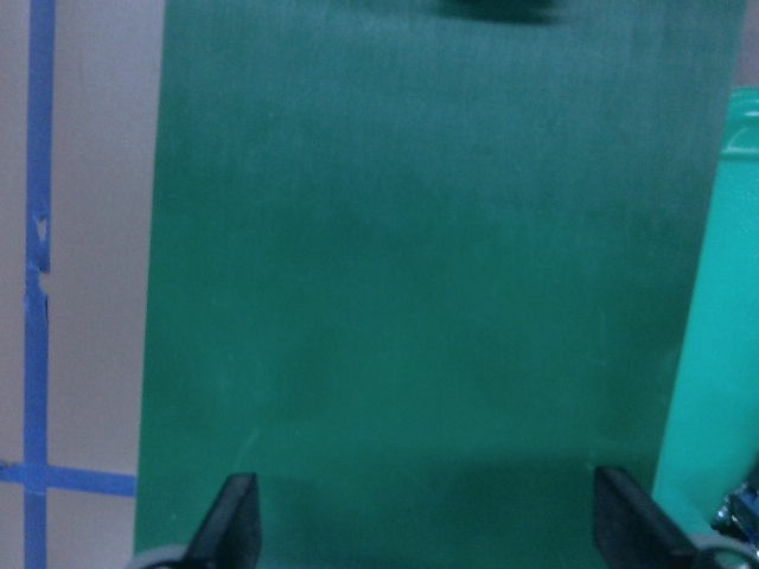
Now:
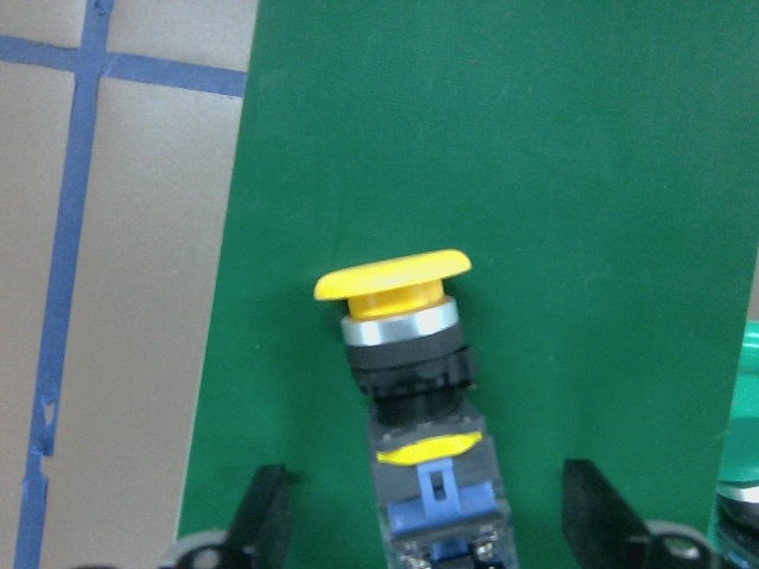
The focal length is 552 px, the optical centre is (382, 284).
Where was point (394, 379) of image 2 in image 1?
moved
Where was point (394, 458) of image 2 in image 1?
moved
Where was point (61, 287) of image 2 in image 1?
[41, 101]
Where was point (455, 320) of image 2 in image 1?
moved
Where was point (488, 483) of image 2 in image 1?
moved
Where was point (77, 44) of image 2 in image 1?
out of view
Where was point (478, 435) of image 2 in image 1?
moved
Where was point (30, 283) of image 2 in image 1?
[11, 100]
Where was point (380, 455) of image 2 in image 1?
moved
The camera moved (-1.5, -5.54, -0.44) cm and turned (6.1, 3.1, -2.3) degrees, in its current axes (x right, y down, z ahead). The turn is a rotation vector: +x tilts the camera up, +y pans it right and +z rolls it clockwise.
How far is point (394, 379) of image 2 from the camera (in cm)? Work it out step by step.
Match in image 1: it moved, so can't triangulate
Depth by eye: about 13.2 cm
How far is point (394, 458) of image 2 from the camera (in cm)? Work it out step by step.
Match in image 1: it moved, so can't triangulate
Depth by eye: about 13.5 cm
